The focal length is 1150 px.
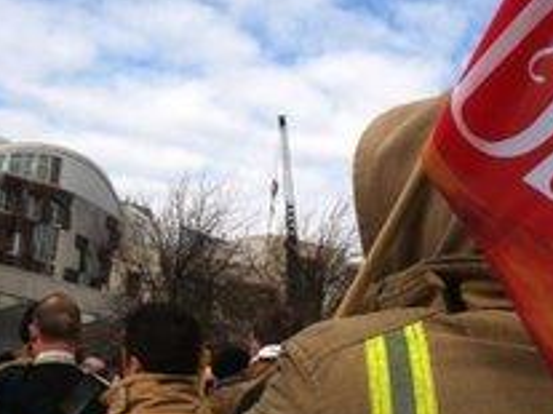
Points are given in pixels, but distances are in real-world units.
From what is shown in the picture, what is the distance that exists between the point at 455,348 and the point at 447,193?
389mm

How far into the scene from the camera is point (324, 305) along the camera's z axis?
144 feet

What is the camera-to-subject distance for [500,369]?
1.76m

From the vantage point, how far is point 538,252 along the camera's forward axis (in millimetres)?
1386

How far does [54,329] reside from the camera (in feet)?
17.3

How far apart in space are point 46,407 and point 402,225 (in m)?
3.34

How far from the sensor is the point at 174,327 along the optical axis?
4.11 metres

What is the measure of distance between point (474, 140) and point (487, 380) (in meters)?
0.47

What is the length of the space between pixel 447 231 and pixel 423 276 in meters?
0.09

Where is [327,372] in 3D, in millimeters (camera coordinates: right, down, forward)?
(79, 256, 1771)

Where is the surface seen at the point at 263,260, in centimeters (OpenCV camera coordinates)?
(-65, 269, 5756)

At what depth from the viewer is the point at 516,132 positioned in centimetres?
142

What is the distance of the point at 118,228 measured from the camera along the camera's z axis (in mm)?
66174

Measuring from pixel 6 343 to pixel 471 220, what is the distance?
50.6m

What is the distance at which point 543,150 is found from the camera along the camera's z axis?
139 cm

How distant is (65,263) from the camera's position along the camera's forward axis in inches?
2578

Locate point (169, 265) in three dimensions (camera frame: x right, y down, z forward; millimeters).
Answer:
(-4484, 2496, 48599)
